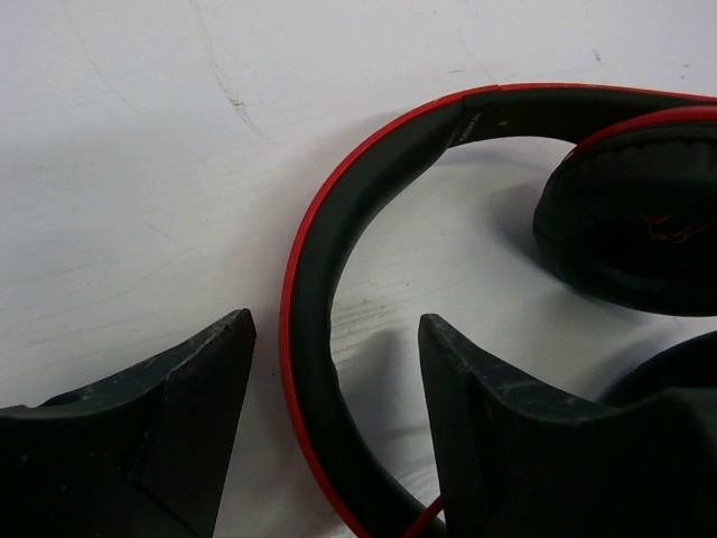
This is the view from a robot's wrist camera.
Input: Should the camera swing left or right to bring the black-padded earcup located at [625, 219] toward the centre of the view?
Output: Right
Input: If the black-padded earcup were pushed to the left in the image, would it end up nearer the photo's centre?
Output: Yes
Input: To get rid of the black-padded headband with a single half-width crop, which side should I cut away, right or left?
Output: Right
